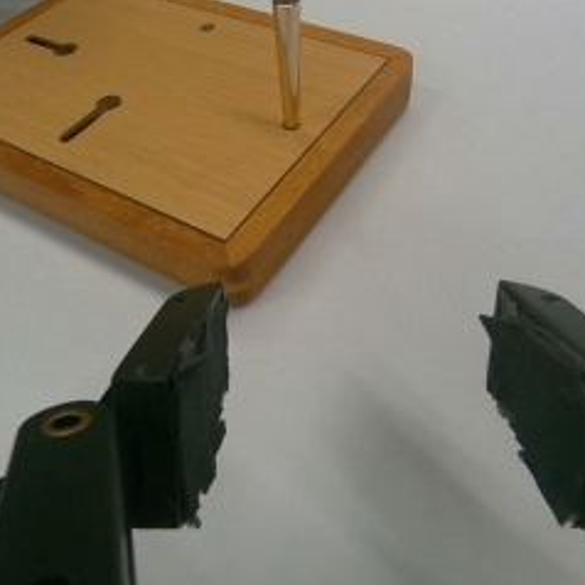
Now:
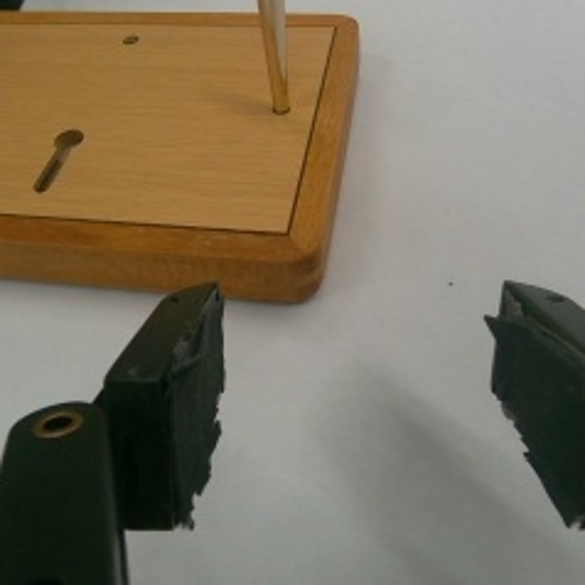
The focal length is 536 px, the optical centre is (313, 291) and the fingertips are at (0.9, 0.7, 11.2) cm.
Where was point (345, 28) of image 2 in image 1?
[398, 62]
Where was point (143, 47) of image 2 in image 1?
[212, 37]
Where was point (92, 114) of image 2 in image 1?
[138, 86]
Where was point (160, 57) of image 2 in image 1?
[221, 49]
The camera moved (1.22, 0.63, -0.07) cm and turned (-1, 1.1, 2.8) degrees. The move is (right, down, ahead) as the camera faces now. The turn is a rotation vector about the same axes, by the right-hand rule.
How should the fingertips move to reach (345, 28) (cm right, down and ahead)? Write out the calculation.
Same point in image 1: (398, 62)
Lens distortion: small
Corrected for the turn = (398, 62) rotated by (1, -1.1, -2.8) degrees = (377, 48)
Shift in x = 377 - 345 = 32 px
Pixels from centre = 377 - 313 = 64 px
Depth = (focal length * move right - pixels from centre * move ahead) / shift = (536 * 1.22 - 64 * (-0.07)) / 32 = (653.92 - (-4.48)) / 32 = 658.4 / 32 = 20.6 cm
Right of the camera = (x - centre x) * depth / focal length = (345 - 313) * 20.6 / 536 = 1.2 cm
Down from the camera = (y - centre y) * depth / focal length = (28 - 291) * 20.6 / 536 = -10.1 cm
Offset = (right, down, depth) - fingertips = (1.2, -10.1, 20.6) - (0.9, 0.7, 11.2) = (0.3, -10.8, 9.4) cm
Between the fingers? no
